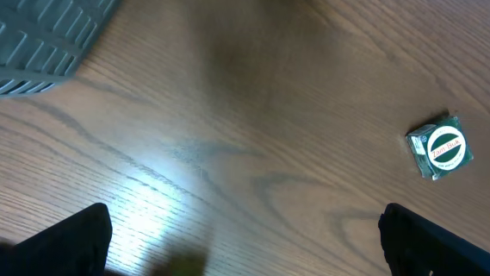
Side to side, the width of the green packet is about 7cm.
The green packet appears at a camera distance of 35cm.
